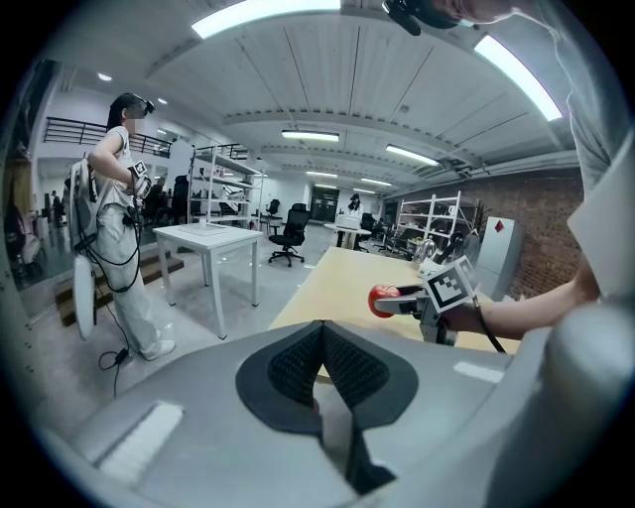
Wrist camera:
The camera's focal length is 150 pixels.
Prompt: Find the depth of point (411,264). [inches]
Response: 39.1 in.

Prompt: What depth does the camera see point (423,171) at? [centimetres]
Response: 351.8 cm.

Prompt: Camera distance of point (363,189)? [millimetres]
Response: 5306 mm.

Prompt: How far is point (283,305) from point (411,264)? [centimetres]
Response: 129.1 cm.

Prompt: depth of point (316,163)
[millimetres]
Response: 4969 mm.

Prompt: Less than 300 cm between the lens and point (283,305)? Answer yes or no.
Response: Yes.

